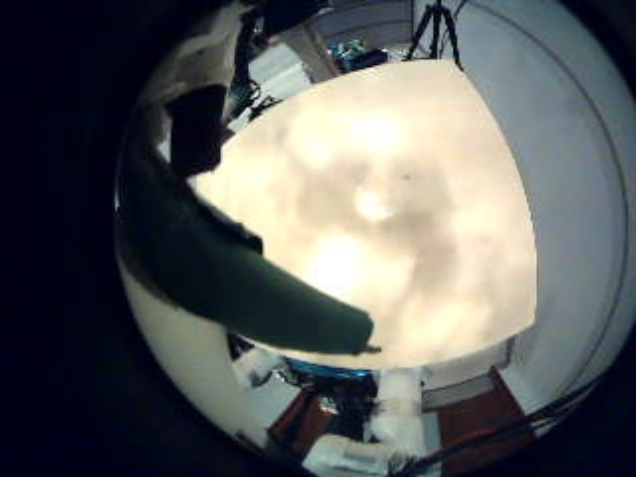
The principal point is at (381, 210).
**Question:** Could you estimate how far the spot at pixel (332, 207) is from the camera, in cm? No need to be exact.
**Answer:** Approximately 27 centimeters

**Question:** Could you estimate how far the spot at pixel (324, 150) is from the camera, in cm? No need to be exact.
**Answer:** Approximately 30 centimeters

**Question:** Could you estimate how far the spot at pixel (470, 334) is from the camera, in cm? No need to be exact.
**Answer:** Approximately 21 centimeters

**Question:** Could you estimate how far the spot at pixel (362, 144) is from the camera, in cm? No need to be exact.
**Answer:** Approximately 29 centimeters

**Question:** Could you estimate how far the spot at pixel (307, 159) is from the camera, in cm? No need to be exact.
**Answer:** Approximately 30 centimeters

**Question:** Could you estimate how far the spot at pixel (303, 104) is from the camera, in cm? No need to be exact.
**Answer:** Approximately 34 centimeters

